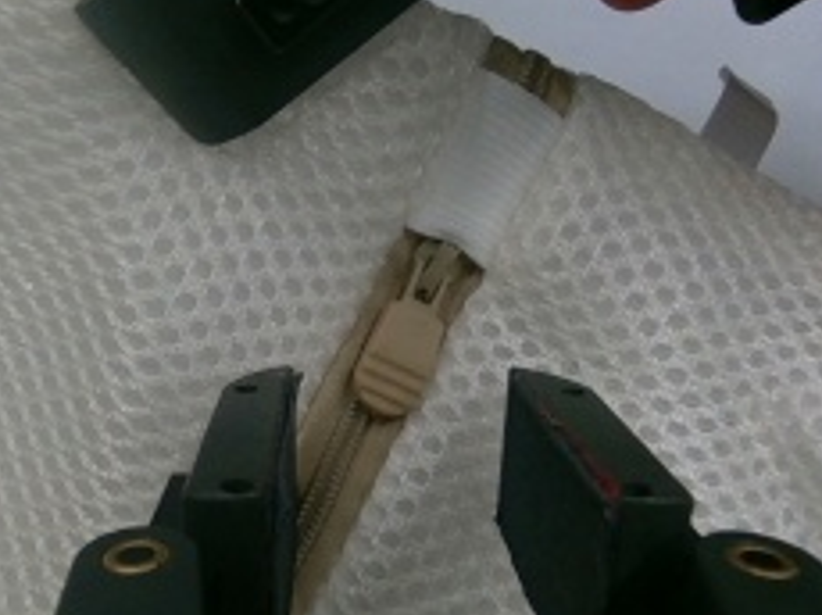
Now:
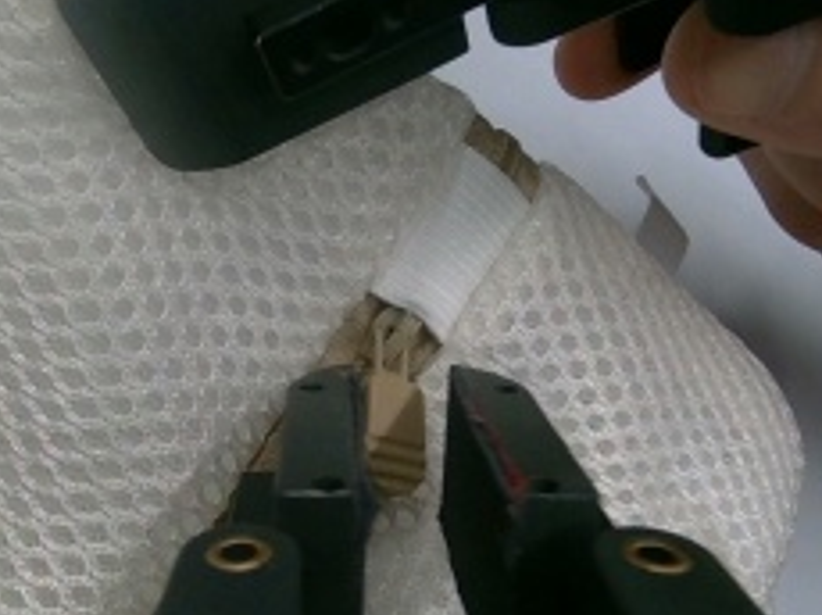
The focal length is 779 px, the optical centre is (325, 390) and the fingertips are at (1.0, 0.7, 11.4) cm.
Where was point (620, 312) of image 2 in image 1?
[670, 213]
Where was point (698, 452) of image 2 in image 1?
[777, 347]
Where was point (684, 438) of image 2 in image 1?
[757, 334]
